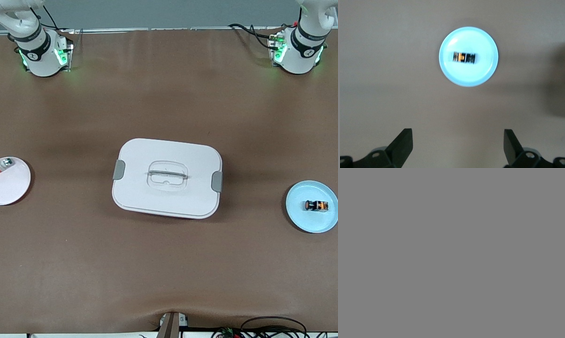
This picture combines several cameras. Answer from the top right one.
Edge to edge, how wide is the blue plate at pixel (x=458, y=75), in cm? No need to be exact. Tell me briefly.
The blue plate at pixel (x=458, y=75) is approximately 19 centimeters in width.
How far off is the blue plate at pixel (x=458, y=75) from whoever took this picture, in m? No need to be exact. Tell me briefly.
From the lens, the blue plate at pixel (x=458, y=75) is about 0.51 meters away.
